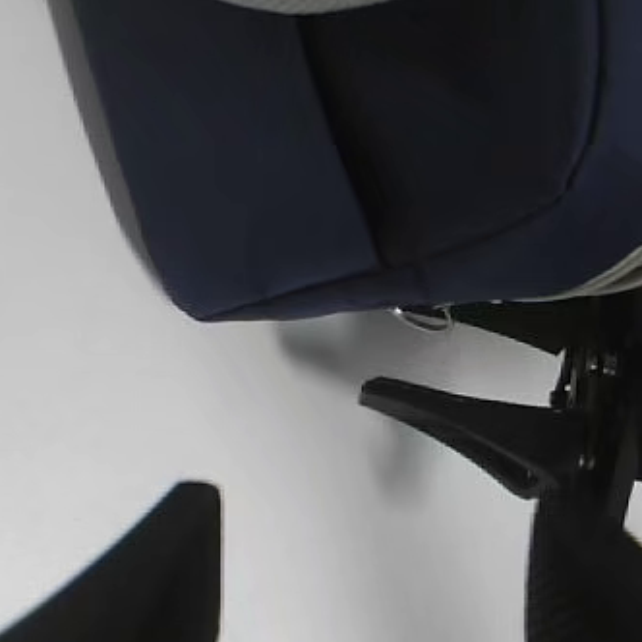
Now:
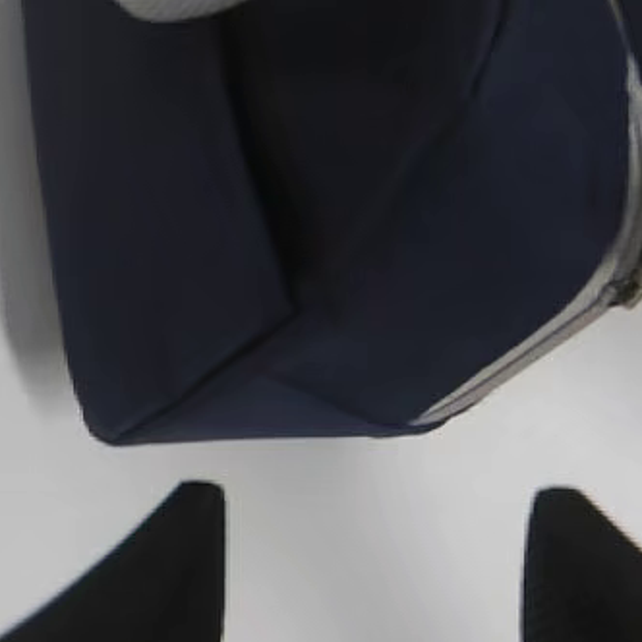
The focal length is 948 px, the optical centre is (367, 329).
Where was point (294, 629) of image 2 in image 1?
[278, 492]
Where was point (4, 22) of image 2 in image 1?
out of view
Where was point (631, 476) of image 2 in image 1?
hidden
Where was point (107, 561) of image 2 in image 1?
on the gripper
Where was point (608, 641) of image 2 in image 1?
on the gripper
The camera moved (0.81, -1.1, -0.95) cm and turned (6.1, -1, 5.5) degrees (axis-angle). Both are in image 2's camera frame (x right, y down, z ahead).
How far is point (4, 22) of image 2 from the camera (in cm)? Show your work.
Same point in image 1: out of view, so can't triangulate
Depth ≈ 34.9 cm
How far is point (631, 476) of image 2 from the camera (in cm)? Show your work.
Same point in image 1: hidden, so can't triangulate
Depth ≈ 45.5 cm
